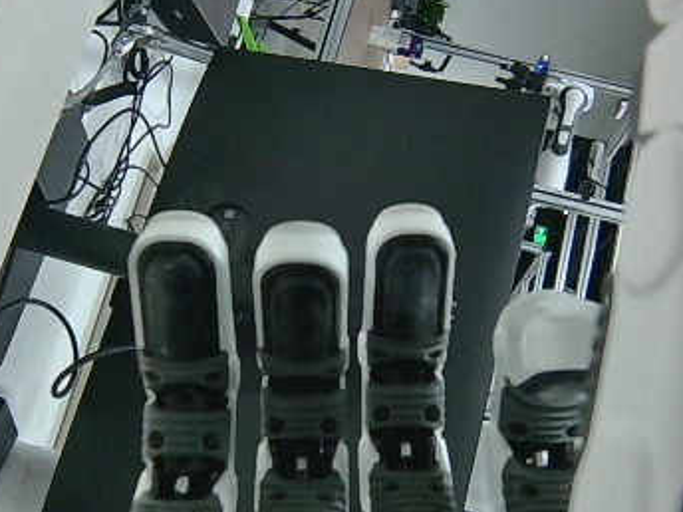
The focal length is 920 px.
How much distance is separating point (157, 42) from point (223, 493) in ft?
2.233

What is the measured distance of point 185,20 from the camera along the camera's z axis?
99.1 centimetres

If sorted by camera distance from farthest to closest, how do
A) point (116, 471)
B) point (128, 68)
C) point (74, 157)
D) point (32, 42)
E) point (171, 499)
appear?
point (128, 68), point (74, 157), point (116, 471), point (32, 42), point (171, 499)

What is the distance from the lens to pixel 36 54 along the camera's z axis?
564mm

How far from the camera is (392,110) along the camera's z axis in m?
0.823

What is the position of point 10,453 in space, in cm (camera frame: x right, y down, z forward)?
(-30.4, 18.1, 83.0)

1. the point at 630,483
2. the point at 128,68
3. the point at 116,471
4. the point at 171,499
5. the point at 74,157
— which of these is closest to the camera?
the point at 630,483

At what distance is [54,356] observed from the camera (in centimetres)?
91.4

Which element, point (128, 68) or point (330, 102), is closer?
point (330, 102)

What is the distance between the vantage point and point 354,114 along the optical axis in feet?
2.704

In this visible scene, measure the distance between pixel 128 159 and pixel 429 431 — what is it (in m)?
0.861

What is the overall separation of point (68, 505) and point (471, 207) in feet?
1.322

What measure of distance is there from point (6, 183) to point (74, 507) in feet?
0.912

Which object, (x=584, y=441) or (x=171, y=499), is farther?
(x=171, y=499)

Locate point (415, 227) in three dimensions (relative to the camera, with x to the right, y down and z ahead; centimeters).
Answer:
(1.5, -0.6, 19.0)

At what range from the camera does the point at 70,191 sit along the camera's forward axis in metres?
0.795

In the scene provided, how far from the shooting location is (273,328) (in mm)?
194

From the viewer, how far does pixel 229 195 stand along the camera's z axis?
2.607 ft

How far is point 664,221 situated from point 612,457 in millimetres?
25

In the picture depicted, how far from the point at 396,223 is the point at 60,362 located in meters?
0.809

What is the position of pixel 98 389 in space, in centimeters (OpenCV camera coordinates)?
(-19.6, 10.8, 73.3)

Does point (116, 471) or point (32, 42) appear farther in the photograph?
point (116, 471)

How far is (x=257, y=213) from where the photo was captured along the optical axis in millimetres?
785
